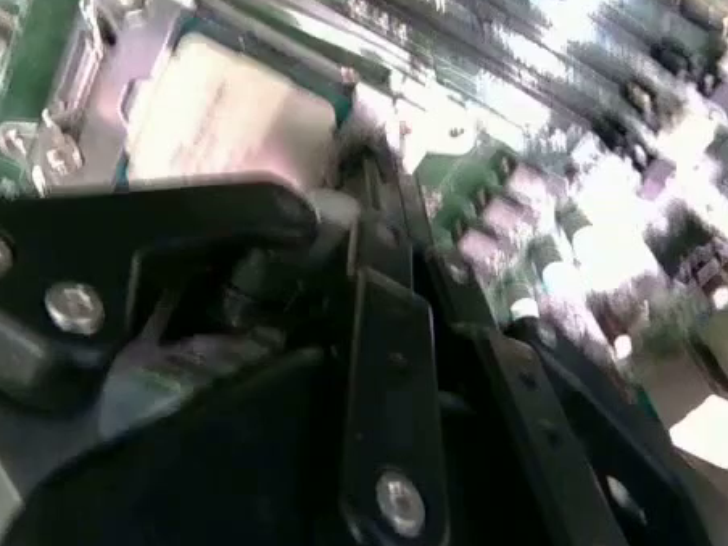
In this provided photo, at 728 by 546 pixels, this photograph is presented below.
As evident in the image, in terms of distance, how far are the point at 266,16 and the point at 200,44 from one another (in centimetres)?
1.6

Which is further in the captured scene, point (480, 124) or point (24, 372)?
point (480, 124)

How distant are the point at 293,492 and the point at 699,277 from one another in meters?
0.142

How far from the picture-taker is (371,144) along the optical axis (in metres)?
0.153

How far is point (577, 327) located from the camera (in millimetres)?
194

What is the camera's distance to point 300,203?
116 mm

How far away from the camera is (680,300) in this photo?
0.189m

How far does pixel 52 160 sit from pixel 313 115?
0.065m

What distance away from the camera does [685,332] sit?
194mm

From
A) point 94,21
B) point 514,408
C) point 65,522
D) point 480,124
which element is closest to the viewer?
point 65,522

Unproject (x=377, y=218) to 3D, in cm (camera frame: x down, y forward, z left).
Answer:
(-1.1, 12.7, -0.3)

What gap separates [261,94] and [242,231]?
52 mm

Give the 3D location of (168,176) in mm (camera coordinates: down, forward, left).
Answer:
(-24, 153, 48)

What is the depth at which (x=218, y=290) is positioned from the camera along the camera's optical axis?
0.361 feet

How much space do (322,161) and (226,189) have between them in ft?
0.179

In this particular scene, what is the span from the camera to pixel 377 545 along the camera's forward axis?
6.2 centimetres

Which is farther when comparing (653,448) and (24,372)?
(653,448)

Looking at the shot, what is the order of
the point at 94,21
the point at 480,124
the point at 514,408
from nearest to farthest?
the point at 514,408 < the point at 94,21 < the point at 480,124

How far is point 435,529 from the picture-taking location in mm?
67

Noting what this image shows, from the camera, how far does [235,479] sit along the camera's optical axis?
6.8 cm

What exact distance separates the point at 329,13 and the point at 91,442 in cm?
10.3

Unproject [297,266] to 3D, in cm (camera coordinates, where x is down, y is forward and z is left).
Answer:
(-0.1, 11.3, 1.2)

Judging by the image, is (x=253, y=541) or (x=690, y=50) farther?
(x=690, y=50)
